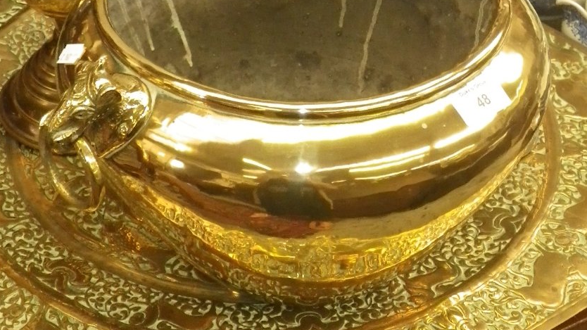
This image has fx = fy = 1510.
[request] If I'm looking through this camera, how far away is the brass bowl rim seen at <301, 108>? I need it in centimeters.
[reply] around 117.4 cm
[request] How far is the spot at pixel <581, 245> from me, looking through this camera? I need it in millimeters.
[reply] around 1326 mm
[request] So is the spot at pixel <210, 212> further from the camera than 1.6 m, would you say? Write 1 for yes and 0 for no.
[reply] 0
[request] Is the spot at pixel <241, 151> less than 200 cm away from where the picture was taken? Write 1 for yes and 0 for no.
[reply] 1
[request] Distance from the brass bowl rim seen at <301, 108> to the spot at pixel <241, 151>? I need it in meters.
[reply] around 0.058 m
